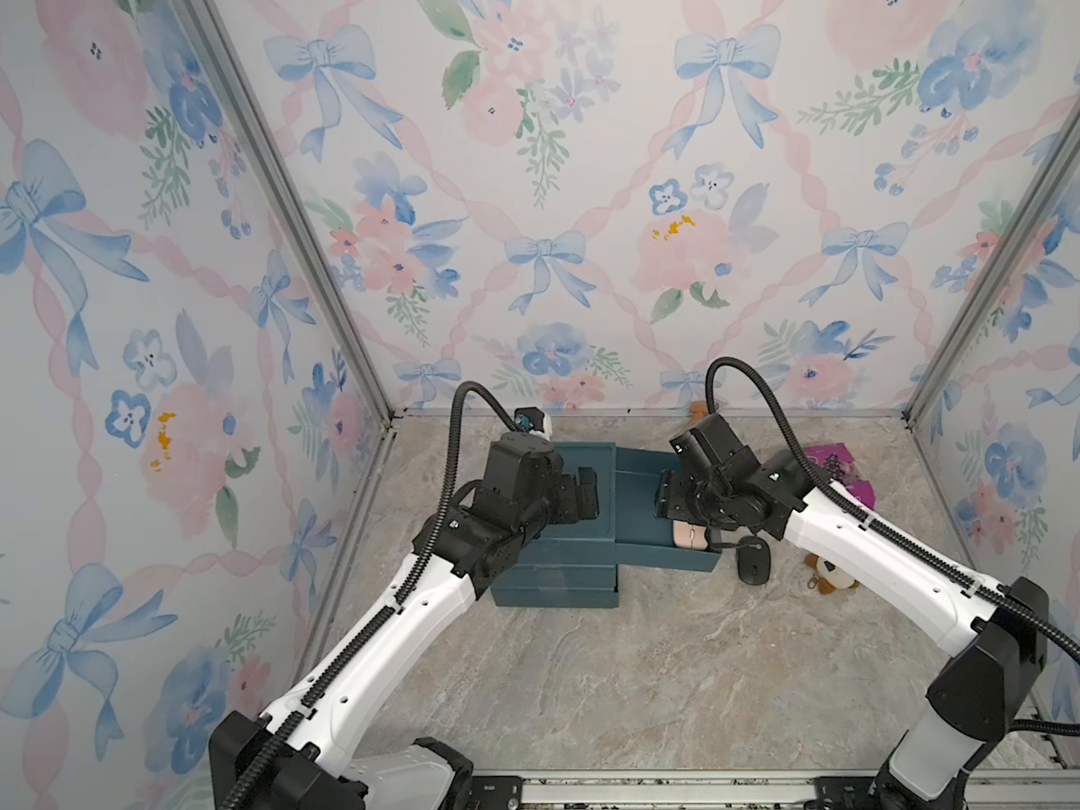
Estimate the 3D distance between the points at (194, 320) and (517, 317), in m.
0.524
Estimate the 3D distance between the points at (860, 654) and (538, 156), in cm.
94.3
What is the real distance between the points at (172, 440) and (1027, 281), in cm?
128.7
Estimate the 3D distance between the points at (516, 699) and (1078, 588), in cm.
86.1
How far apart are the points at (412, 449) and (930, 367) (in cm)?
110.7
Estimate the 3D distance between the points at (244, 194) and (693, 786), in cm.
107.5
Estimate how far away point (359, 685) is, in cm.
43.1
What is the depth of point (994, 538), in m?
1.024
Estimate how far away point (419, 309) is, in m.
1.072
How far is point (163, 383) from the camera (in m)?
0.648
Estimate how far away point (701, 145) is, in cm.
85.8
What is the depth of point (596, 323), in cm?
110.4
